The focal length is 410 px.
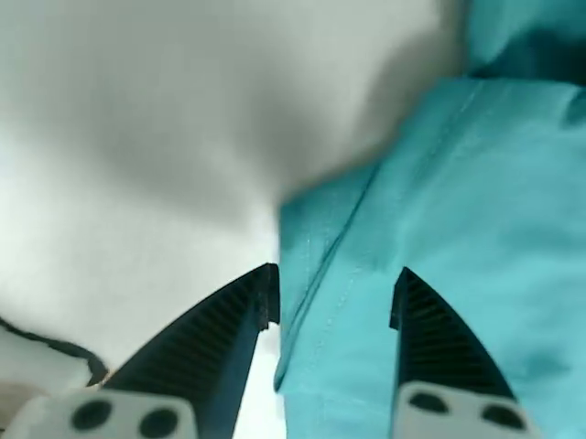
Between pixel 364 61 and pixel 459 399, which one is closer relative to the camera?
pixel 459 399

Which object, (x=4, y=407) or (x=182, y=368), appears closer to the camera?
(x=182, y=368)

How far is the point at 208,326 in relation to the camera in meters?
0.102

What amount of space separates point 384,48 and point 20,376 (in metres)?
0.152

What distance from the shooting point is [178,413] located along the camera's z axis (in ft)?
0.237

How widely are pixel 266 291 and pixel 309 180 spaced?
0.035 m

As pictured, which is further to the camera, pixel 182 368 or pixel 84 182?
pixel 84 182

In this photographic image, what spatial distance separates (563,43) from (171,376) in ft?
0.410

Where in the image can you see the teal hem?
[320,264]

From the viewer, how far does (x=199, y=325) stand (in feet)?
0.332

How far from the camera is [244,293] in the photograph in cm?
11.5

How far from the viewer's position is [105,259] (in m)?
0.135

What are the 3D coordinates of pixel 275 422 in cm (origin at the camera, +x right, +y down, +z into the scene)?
(-1.1, 8.5, 17.3)

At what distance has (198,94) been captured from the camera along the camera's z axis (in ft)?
0.366

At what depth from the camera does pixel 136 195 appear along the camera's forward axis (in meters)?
0.125

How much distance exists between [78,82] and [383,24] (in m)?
0.081

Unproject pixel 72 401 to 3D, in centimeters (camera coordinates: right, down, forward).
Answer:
(-4.0, 3.2, 7.3)

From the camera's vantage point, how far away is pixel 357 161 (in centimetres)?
11.9
